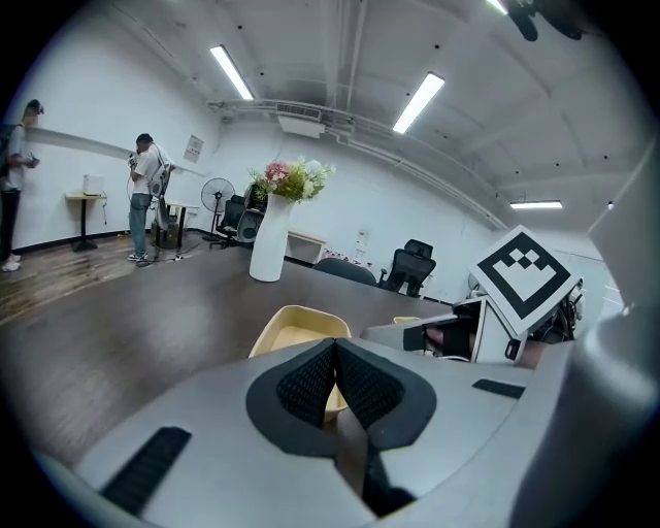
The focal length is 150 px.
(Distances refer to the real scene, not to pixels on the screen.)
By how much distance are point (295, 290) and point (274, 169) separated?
304 mm

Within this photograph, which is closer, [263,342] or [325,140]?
[263,342]

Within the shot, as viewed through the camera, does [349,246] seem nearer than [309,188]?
No

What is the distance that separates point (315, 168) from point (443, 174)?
406.8 cm

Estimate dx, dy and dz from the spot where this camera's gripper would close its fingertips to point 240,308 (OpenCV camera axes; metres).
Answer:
(-0.177, 0.033, 0.153)

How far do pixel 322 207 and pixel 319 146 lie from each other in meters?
1.384

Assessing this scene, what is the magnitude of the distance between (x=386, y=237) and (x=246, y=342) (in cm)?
339.5

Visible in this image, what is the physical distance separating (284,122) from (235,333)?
3.563 m

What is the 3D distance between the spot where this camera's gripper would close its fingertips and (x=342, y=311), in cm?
27.8

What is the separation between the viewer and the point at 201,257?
0.403 meters

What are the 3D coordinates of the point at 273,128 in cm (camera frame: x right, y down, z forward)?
(-129.2, -304.0, 275.1)

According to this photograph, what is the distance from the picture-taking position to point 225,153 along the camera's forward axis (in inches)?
109.49

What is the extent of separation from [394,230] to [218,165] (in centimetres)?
434.8

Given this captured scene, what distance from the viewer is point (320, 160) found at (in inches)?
117.18

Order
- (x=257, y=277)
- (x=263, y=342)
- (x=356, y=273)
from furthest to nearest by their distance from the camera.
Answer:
(x=356, y=273)
(x=257, y=277)
(x=263, y=342)

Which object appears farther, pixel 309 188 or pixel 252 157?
pixel 252 157

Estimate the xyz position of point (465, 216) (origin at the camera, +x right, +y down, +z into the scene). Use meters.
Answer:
(3.463, -1.206, 3.191)

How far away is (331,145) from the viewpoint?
2917 millimetres

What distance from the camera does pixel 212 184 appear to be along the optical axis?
8.513 ft

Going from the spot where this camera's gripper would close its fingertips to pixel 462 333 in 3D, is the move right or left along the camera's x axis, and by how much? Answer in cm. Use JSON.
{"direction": "right", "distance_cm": 8.6}

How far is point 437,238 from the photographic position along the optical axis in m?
3.278

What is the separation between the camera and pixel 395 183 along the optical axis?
3071mm

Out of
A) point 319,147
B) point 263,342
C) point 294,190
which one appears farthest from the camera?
point 319,147

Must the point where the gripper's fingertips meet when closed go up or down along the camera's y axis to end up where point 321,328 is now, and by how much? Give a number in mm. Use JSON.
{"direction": "down", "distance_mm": 62}

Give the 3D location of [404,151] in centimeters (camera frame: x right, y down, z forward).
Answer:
(159.1, -241.9, 275.8)

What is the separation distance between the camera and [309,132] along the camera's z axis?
8.333ft

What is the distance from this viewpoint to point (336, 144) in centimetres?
291.3
